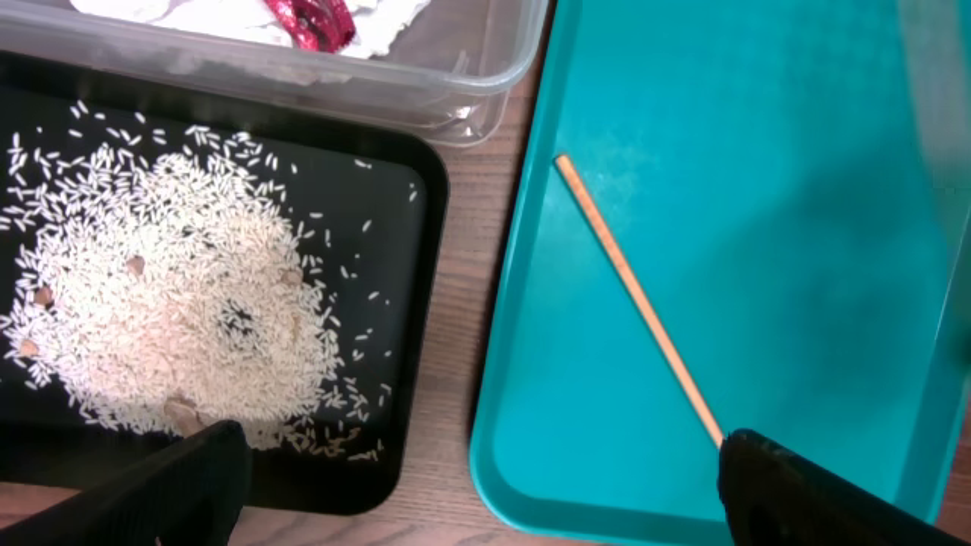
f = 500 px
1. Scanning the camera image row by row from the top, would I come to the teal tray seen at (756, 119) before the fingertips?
Yes.
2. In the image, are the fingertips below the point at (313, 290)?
Yes.
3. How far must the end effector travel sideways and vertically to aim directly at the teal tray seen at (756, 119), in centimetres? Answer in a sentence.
That's 15.9 cm to the right and 2.8 cm up.
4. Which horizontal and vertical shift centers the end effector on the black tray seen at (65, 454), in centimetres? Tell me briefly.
About 21.5 cm to the left and 12.0 cm down.
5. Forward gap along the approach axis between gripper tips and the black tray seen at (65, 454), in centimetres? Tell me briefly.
Looks like 11.2 cm.
